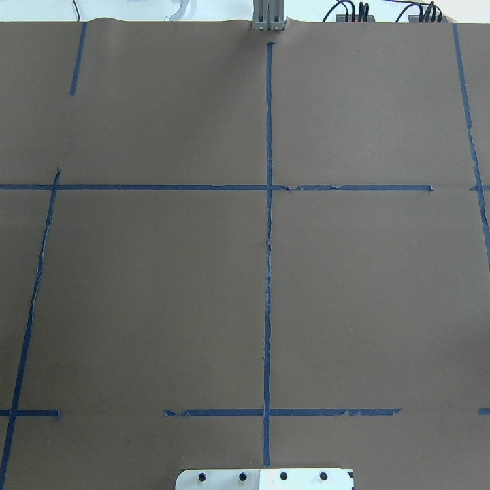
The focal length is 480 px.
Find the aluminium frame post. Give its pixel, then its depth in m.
(267, 15), 0.990 m
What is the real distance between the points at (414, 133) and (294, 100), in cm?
25.1
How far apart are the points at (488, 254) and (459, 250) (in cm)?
5.2
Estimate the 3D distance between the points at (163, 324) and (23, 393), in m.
0.242
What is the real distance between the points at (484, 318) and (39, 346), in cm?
75.1
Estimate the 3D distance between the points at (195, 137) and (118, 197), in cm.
18.9
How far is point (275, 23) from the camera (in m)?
1.007
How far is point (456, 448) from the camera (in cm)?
73.9
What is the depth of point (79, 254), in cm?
85.2
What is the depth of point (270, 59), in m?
1.006
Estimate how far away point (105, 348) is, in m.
0.790
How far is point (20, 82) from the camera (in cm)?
97.8
